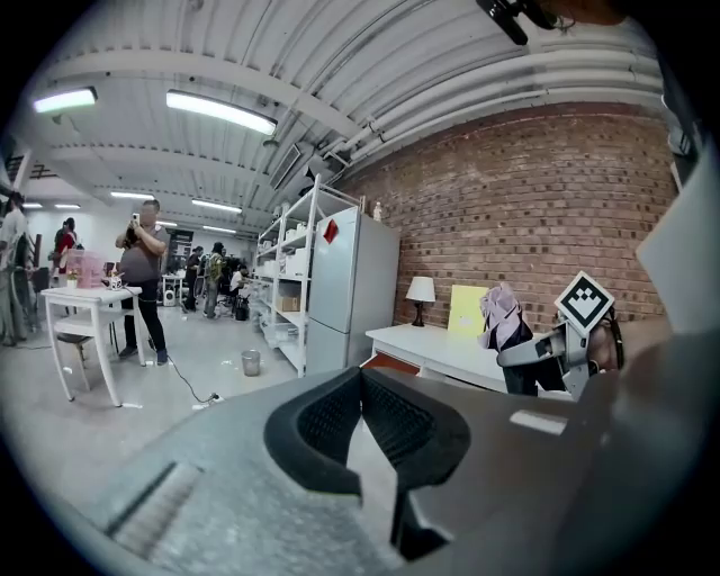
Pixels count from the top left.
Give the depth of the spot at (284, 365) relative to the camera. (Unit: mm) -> 1744 mm
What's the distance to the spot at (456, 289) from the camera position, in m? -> 1.067 m
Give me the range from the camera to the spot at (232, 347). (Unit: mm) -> 1906 mm
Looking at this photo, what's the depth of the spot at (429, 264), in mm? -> 1306 mm
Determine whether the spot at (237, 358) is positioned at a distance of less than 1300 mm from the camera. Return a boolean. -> false
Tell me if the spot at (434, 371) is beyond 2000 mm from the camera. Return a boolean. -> false
